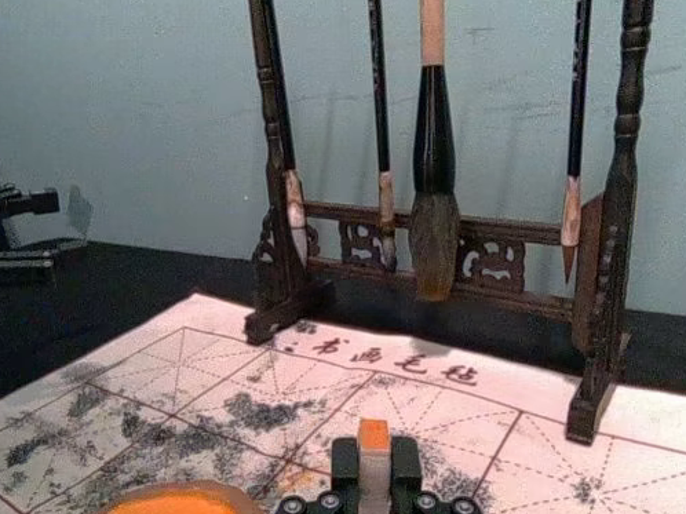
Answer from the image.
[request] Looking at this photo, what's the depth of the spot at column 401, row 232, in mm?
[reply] 520 mm
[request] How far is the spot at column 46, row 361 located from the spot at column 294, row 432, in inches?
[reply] 10.0 in
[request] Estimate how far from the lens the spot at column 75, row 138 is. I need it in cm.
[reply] 75.3 cm
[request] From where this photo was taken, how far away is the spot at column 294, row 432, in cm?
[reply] 32.6 cm
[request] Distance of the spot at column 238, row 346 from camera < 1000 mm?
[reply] Yes
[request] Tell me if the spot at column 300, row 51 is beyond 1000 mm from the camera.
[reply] No
